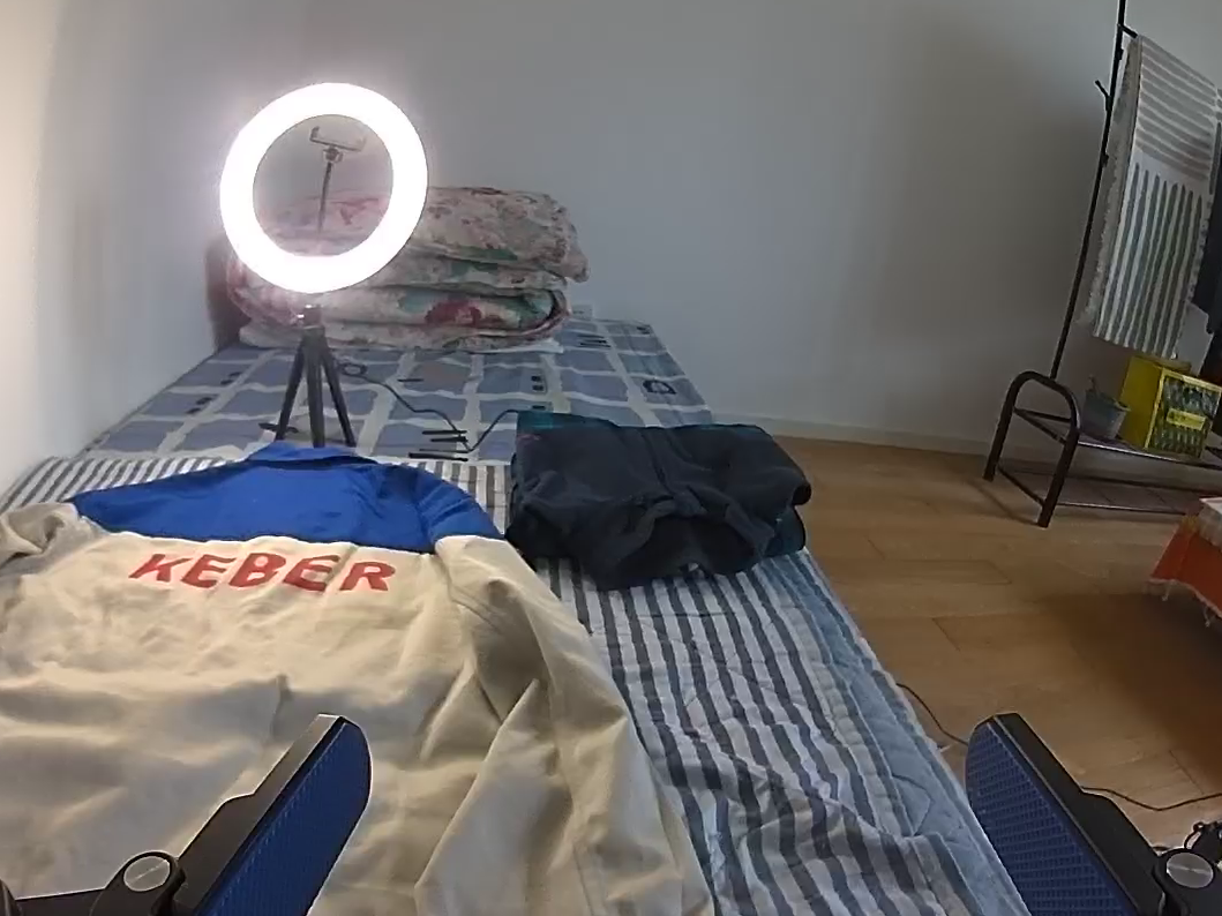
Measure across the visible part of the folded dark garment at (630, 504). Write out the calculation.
Actual span ≈ 32.8 cm
Opposite edges: (508, 498), (799, 514)
Span in the image = sqrt((799 - 508)^2 + (514 - 498)^2) = 291 px
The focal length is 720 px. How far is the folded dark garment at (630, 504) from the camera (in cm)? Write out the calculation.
Distance from the camera = focal length * actual span / span in the image = 720 * 32.8 / 291 = 81.2 cm
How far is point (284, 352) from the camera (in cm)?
128.0
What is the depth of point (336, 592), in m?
0.57
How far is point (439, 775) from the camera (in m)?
0.43
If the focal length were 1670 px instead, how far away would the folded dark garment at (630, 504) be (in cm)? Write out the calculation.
Distance from the camera = focal length * actual span / span in the image = 1670 * 32.8 / 291 = 188.2 cm
